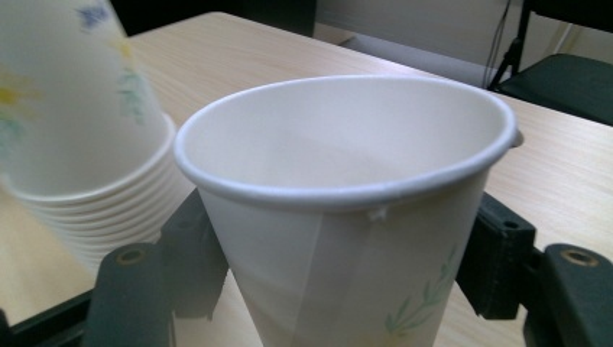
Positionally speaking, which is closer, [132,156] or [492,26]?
[132,156]

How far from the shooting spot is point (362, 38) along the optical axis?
199.6cm

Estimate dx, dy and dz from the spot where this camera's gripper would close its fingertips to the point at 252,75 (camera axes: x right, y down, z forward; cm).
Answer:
(-7.9, -13.9, 30.3)

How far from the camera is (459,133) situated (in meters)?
0.075

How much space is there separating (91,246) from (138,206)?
0.093 feet

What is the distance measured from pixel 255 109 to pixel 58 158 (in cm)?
7.8

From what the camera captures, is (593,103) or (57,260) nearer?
(57,260)

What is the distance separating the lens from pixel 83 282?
0.664 ft

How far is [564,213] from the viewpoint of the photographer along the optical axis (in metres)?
0.240

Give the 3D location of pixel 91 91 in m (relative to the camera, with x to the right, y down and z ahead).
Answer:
(-0.075, -0.029, 0.110)

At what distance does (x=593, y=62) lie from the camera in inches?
34.94

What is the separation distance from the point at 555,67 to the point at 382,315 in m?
1.108

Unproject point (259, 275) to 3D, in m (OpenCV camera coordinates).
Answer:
(-0.009, 0.020, 0.063)

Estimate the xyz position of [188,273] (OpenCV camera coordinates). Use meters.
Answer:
(-0.026, 0.022, 0.070)

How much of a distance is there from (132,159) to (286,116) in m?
0.075

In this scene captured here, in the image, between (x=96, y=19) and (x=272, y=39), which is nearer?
(x=96, y=19)

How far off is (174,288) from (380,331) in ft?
0.150

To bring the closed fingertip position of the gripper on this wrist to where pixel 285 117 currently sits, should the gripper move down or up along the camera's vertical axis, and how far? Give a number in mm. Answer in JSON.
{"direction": "up", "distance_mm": 26}

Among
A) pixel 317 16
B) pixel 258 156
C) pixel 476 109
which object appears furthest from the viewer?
pixel 317 16

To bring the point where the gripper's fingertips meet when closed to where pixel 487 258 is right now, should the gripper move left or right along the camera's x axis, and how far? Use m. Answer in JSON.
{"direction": "right", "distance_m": 0.033}

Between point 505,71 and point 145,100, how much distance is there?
0.971 metres

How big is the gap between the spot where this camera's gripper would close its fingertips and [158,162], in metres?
0.082

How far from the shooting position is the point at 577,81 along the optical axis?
810 mm

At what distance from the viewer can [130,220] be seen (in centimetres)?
14.0

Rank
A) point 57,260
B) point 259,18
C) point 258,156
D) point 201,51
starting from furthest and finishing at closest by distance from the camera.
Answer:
point 259,18
point 201,51
point 57,260
point 258,156

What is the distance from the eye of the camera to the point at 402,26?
1.484 metres

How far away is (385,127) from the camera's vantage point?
0.092 meters
